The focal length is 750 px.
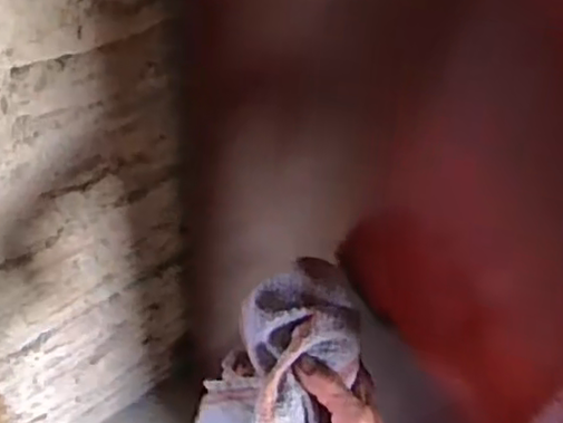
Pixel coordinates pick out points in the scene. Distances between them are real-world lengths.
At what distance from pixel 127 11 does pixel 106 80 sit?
0.077 meters

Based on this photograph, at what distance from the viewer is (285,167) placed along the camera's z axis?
3.132 ft

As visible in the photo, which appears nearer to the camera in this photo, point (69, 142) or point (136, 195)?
point (69, 142)

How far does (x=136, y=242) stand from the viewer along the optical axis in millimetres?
925

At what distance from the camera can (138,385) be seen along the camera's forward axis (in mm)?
1389

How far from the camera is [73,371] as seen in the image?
3.729 feet

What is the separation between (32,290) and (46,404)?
37.8 cm

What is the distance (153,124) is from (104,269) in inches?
10.08

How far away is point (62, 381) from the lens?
1.137 metres

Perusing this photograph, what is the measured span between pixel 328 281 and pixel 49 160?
0.292m

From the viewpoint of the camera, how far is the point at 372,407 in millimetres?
556

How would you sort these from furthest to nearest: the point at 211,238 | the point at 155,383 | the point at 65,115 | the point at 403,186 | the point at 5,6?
1. the point at 155,383
2. the point at 211,238
3. the point at 403,186
4. the point at 65,115
5. the point at 5,6

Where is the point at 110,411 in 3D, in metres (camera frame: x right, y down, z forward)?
(-0.320, 0.375, 1.384)

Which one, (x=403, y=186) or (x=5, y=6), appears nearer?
(x=5, y=6)

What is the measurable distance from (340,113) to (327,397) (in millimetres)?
456

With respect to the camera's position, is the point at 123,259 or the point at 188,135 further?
the point at 123,259

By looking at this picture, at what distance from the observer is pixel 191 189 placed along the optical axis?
2.972 ft

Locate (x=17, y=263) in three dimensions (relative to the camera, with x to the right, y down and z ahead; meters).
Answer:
(-0.286, 0.057, 0.790)

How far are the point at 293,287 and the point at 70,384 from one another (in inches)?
28.87

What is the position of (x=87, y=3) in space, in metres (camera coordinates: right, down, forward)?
(-0.149, -0.160, 0.568)

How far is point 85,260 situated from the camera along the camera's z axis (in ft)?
2.878

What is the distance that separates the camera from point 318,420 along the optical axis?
1.786 feet

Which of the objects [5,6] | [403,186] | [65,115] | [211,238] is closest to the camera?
[5,6]
